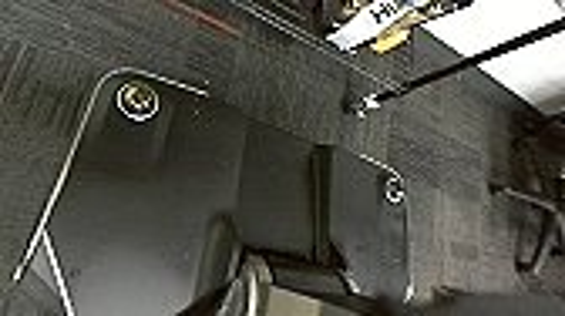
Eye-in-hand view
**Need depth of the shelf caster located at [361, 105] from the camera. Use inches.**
38.4in

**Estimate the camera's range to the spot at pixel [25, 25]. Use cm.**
60.2cm

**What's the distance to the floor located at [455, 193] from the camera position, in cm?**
127.3cm

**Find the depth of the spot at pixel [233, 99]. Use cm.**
82.1cm

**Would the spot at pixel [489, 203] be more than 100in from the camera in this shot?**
no

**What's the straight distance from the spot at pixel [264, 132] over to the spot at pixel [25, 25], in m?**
0.529m

